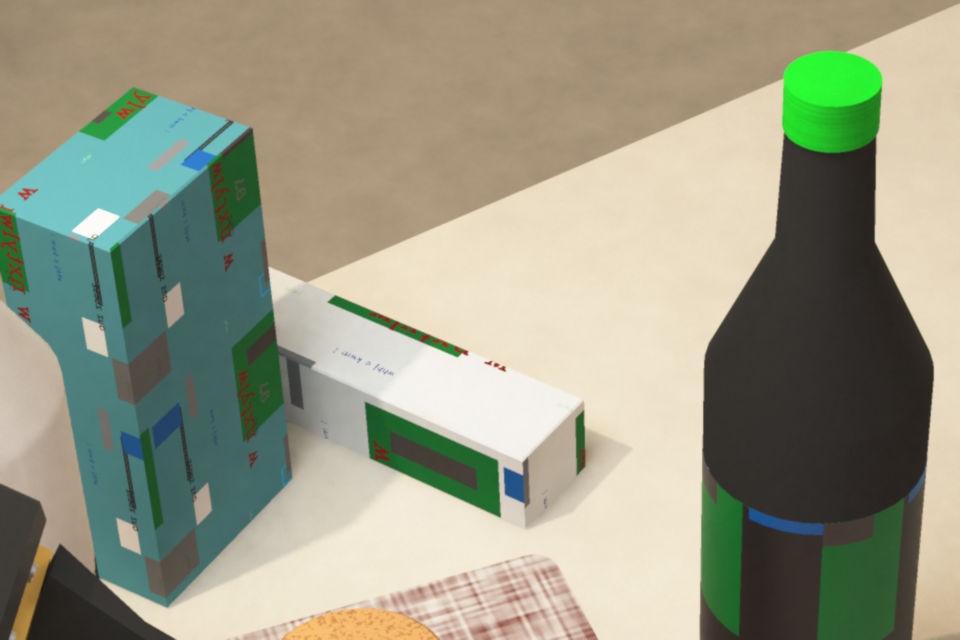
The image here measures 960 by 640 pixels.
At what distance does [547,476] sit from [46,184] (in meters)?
0.24

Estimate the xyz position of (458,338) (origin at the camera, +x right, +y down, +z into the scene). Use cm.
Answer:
(-1.0, 0.8, 121.6)

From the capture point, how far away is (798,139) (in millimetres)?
835

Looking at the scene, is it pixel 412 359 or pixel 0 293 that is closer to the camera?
pixel 412 359

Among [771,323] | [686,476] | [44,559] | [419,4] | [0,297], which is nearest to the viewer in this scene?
[44,559]

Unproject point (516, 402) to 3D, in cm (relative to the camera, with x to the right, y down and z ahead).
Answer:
(1.5, 3.4, 112.2)

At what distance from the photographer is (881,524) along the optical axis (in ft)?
2.98

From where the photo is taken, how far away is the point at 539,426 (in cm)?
111.0

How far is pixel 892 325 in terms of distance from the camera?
2.875 ft

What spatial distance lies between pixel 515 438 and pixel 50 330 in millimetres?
198

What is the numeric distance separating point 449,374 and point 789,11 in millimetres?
1995

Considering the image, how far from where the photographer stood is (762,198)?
1.29 metres

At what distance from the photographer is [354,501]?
1.14 metres

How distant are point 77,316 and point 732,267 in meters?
0.35

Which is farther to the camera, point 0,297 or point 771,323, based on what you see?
point 0,297

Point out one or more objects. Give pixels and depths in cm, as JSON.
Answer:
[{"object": "bottle", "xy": [817, 397], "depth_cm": 87.3}]

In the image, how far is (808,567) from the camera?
91.2 centimetres

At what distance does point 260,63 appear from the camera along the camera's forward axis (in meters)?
3.03
